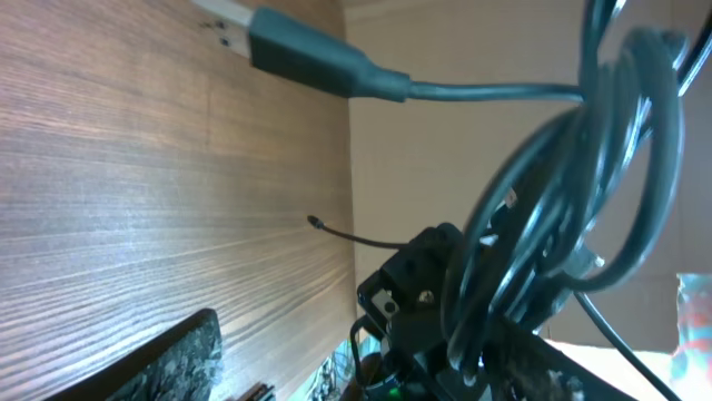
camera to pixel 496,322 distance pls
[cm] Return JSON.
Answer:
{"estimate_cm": 8.9}
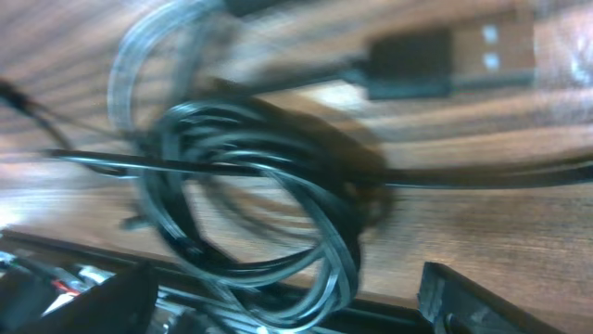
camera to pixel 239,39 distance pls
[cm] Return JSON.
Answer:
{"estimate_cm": 7.8}
